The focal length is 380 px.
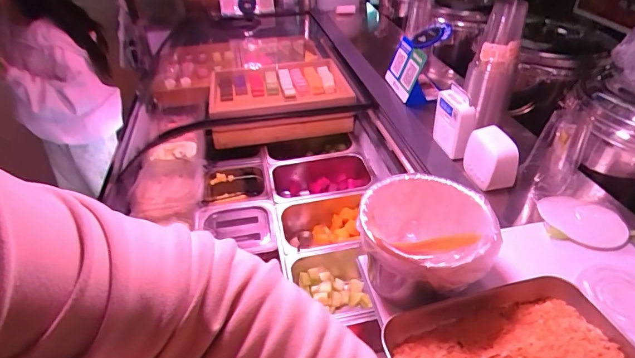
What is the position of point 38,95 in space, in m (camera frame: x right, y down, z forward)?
(-0.874, -0.261, 1.198)

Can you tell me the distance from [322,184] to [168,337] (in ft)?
2.55

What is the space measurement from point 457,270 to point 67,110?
1.30 m

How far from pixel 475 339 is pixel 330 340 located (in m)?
0.26

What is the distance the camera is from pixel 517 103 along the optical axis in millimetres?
1061

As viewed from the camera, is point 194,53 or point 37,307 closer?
point 37,307

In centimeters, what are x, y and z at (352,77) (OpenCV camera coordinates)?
(8.8, -25.7, 97.2)

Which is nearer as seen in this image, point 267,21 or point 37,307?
point 37,307

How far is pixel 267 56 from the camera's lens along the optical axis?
1366 mm

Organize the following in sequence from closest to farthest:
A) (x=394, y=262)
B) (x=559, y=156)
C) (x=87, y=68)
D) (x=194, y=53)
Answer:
(x=394, y=262) → (x=559, y=156) → (x=87, y=68) → (x=194, y=53)

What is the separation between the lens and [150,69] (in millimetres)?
1439

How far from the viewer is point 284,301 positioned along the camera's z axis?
275mm

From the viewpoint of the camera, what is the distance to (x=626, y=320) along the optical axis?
473 mm

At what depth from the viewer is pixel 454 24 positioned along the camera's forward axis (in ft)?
4.08

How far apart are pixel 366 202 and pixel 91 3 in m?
1.30

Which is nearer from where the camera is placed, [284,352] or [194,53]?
[284,352]

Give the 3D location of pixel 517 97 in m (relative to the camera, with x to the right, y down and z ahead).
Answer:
(0.541, -0.220, 1.037)

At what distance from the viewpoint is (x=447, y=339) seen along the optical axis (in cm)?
44.3

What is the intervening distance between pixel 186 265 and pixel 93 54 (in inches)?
52.10

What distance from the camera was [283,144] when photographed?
1104 mm

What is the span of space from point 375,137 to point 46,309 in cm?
88.2

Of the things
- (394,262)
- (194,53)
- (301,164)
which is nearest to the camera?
(394,262)

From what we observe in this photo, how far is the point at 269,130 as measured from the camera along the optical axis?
1.04 meters
